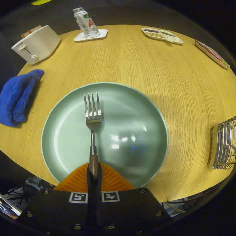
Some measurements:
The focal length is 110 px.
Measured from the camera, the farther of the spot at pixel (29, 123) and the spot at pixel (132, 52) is the spot at pixel (132, 52).
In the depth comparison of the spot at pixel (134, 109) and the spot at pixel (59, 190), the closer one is the spot at pixel (59, 190).
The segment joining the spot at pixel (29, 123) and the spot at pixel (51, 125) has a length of 10.7 centimetres.
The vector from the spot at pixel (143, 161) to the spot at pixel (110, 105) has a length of 11.9 centimetres.
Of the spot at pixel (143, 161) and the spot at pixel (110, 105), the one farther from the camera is the spot at pixel (110, 105).
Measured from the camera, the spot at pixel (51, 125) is 16.9 centimetres away.
